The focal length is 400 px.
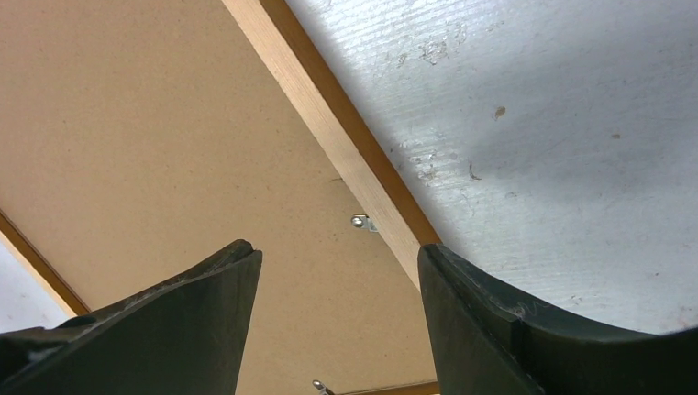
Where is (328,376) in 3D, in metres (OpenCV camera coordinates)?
(-0.014, 0.124, 0.274)

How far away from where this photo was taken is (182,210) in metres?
0.252

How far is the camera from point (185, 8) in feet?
0.615

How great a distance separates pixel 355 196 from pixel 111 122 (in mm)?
161

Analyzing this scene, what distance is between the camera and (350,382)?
0.267 meters

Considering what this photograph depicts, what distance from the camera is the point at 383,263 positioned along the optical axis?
0.215m

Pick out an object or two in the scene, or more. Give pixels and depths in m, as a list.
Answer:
- backing (143, 115): 0.226 m

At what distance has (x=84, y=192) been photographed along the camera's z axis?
0.279 meters

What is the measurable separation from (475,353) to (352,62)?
5.09 inches

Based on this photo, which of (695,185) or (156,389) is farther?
(695,185)

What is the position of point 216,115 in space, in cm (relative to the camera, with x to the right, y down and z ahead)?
(-7.0, -4.3, 21.0)

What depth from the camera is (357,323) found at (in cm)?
24.2

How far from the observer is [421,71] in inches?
6.48

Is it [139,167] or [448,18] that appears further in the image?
[139,167]

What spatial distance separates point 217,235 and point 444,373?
0.177 meters

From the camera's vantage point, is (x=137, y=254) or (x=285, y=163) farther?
(x=137, y=254)

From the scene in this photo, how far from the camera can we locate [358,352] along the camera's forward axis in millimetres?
253

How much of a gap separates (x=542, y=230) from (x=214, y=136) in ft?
0.561
